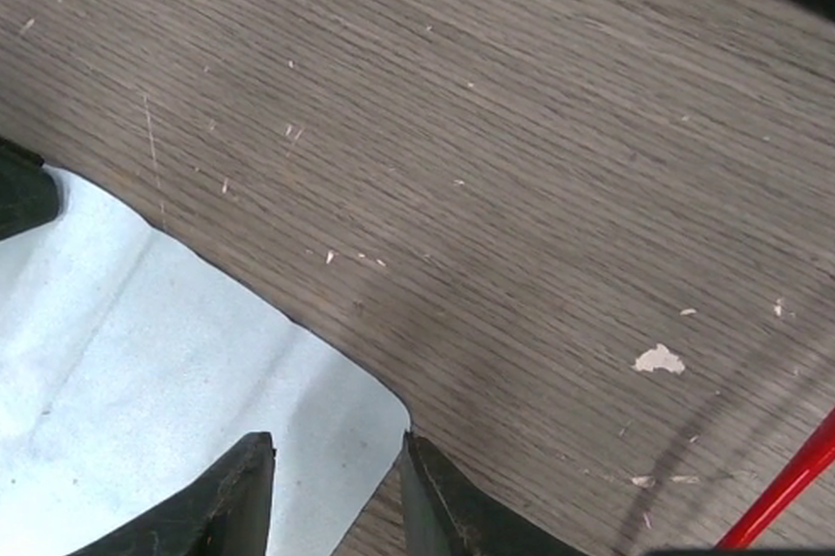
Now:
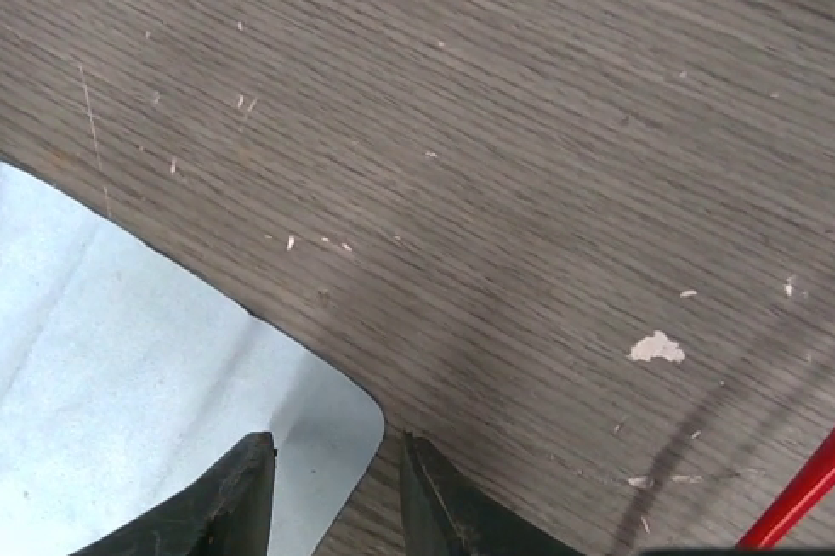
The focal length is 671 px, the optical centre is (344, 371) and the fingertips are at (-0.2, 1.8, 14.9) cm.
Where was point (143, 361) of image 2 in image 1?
[190, 361]
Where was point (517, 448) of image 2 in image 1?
[531, 447]
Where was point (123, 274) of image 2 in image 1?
[175, 281]
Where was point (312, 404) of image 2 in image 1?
[343, 403]
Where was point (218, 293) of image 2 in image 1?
[261, 300]
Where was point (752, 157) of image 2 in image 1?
[746, 192]
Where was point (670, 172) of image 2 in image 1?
[673, 203]
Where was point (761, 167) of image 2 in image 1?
[753, 201]
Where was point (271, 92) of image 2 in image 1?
[316, 123]
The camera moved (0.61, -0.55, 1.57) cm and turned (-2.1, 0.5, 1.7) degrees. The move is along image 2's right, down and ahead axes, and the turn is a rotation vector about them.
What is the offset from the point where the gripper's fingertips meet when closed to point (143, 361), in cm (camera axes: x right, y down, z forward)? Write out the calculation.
Match in image 1: (190, 361)
Lens distortion: small
With the camera's turn undone = (190, 361) rotated by (2.1, -0.5, -1.7) degrees = (183, 341)
Disparity in x = 183 − 143 = 40 px
Pixels from centre = 183 − 344 = -161 px
Depth = (focal length × move right − pixels from centre × move ahead) / disparity = (671 × 0.61 − (-161) × 1.57) / 40 = (409.31 − (-252.77)) / 40 = 662.08 / 40 = 16.6 cm
Right of the camera = (x − centre x) × depth / focal length = (143 − 344) × 16.6 / 671 = -5.0 cm
Down from the camera = (y − centre y) × depth / focal length = (361 − 371) × 16.6 / 671 = -0.2 cm
Offset = (right, down, depth) − fingertips = (-5.0, -0.2, 16.6) − (-0.2, 1.8, 14.9) = (-4.8, -2.0, 1.7) cm
Between the fingers? no
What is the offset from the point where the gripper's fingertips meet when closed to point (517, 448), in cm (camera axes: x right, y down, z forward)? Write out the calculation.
Match in image 1: (531, 447)
Lens distortion: small
With the camera's turn undone = (531, 447) rotated by (2.1, -0.5, -1.7) degrees = (526, 417)
Disparity in y = 417 − 448 = -31 px
Pixels from centre = 417 − 371 = 46 px
Depth = (focal length × move down − pixels from centre × move ahead) / disparity = (671 × (-0.55) − 46 × 1.57) / (-31) = (-369.05 − 72.22) / (-31) = -441.27 / (-31) = 14.2 cm
Right of the camera = (x − centre x) × depth / focal length = (517 − 344) × 14.2 / 671 = 3.7 cm
Down from the camera = (y − centre y) × depth / focal length = (448 − 371) × 14.2 / 671 = 1.6 cm
Offset = (right, down, depth) − fingertips = (3.7, 1.6, 14.2) − (-0.2, 1.8, 14.9) = (3.9, -0.2, -0.7) cm
Between the fingers? maybe
